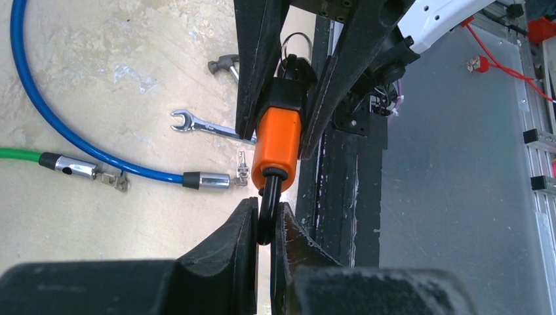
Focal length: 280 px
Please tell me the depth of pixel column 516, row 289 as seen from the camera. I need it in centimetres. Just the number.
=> 52.4
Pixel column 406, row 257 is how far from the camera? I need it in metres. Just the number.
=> 0.462
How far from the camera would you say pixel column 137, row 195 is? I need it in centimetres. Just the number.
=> 35.9
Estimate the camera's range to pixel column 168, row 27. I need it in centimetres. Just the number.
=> 43.5
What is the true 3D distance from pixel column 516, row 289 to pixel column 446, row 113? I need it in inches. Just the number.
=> 14.1
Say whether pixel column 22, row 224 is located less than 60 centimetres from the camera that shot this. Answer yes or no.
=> Yes.
